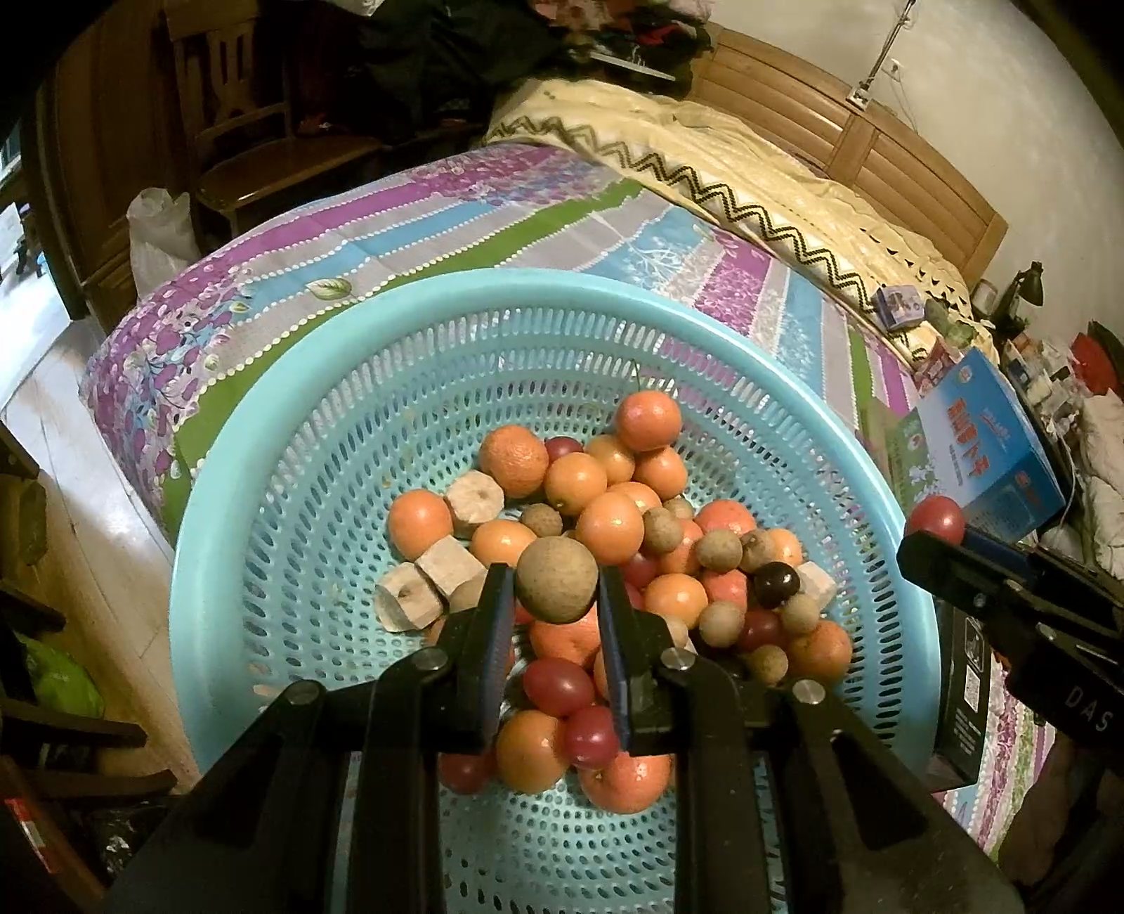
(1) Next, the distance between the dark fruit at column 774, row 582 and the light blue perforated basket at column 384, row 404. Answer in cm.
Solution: around 22.7 cm
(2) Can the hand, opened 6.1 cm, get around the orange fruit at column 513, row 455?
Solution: yes
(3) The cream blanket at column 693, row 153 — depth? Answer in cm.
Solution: around 66.0 cm
